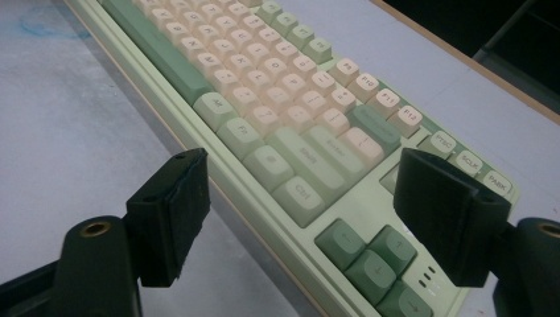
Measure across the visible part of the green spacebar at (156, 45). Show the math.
Physical span ≈ 1.8 cm
Edge pixels: (146, 55), (166, 37)
Apparent span = √((166 - 146)² + (55 - 37)²) = 27 px
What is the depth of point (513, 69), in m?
1.31
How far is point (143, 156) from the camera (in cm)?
16.2
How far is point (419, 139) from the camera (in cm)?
19.3
